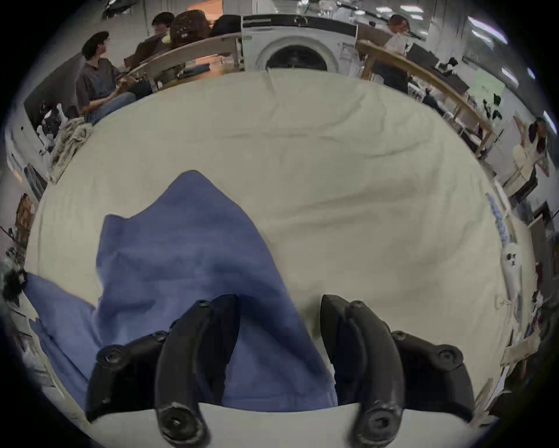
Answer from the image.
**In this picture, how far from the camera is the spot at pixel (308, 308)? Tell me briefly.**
Roughly 103 millimeters.

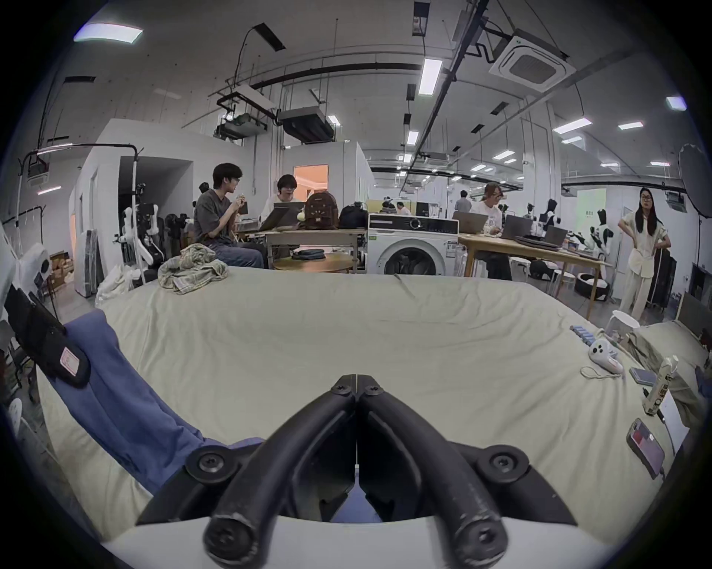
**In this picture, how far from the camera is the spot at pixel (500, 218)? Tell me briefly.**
Roughly 1874 millimeters.

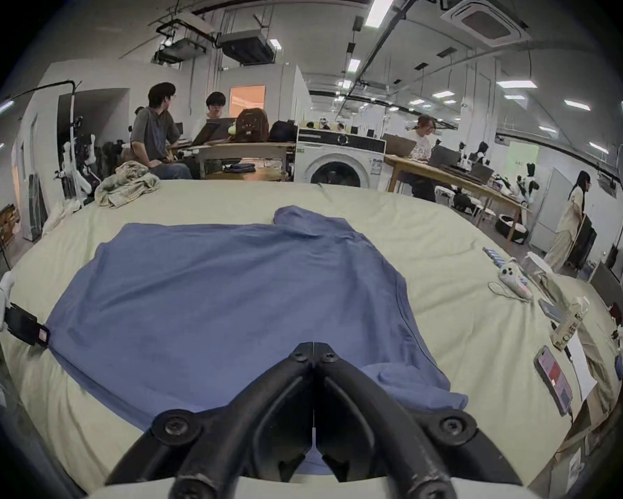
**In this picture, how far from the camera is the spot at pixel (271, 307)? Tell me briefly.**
Roughly 261 millimeters.

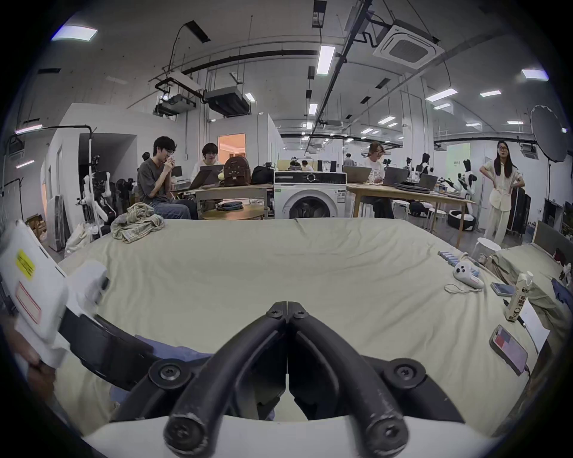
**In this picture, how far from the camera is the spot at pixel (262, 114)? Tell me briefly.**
Roughly 5224 millimeters.

